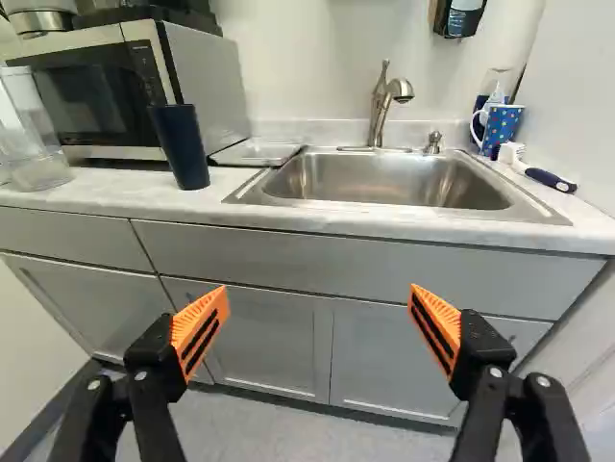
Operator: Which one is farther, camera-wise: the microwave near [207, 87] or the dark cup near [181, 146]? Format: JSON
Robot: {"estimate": "microwave"}
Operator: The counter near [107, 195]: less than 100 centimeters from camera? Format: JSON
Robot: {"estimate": true}
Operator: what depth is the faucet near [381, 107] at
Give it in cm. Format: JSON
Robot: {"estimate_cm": 69}
